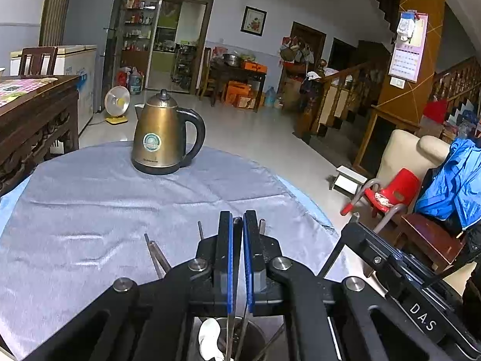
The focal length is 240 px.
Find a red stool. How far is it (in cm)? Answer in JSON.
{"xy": [392, 198], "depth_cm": 148.9}
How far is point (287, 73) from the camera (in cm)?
506.0
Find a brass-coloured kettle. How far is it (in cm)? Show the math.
Pixel: (159, 146)
Edges: (166, 173), (171, 97)
Size in the image = √((171 - 166)² + (173 - 97)²) = 76 px
Physical size ≈ 22.3 cm
Distance = focal length · physical size / size in the image = 240 · 22.3 / 76 = 70.4 cm
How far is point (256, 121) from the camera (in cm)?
373.5
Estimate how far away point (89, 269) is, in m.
0.334
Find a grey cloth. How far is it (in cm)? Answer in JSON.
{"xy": [83, 212], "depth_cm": 45.4}
